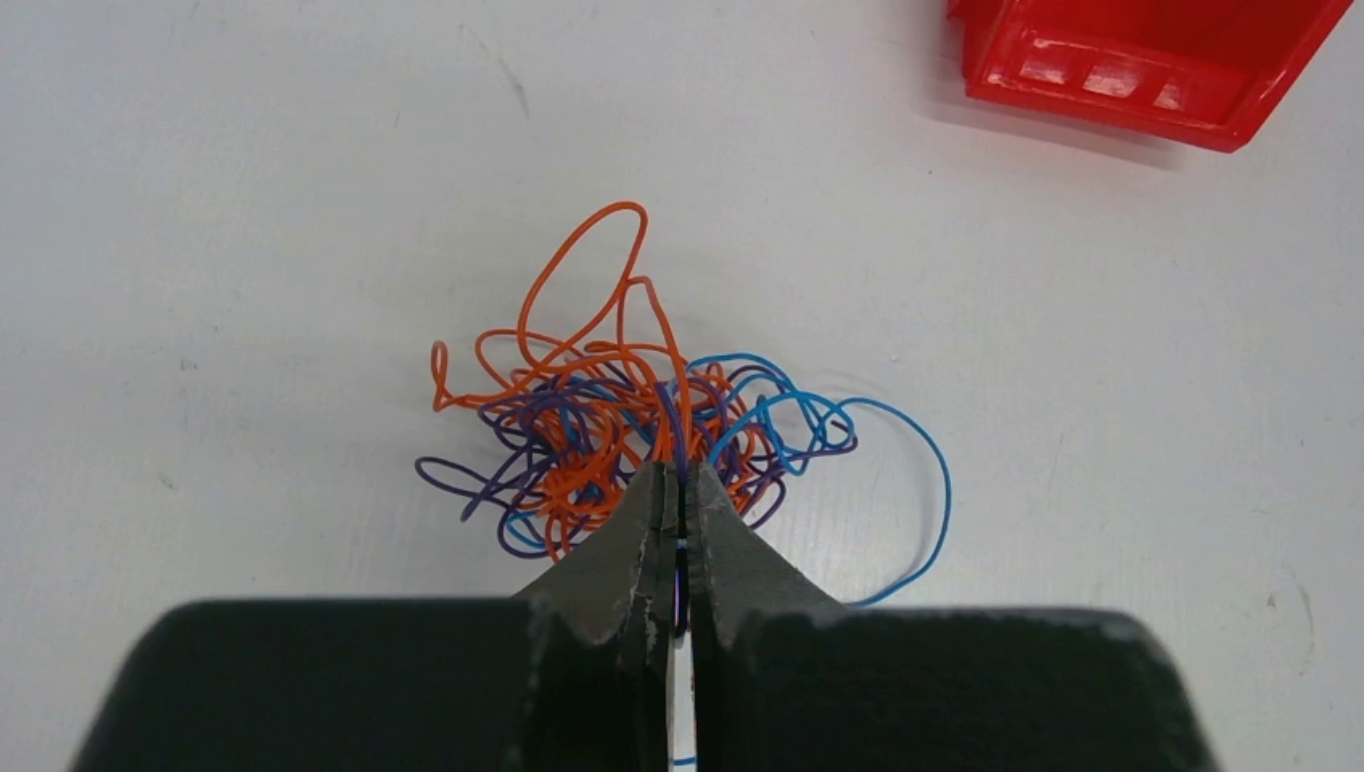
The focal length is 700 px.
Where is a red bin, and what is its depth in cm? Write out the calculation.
Location: (1166, 68)
Edge pixels: (964, 75), (1298, 75)
Size in pixels = 1298 - 964 = 334 px
True size ≈ 12.3 cm
Depth = focal length * true size / size in pixels = 700 * 12.3 / 334 = 25.8 cm
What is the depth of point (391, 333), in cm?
24.9
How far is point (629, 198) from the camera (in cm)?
26.9
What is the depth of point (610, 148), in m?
0.272
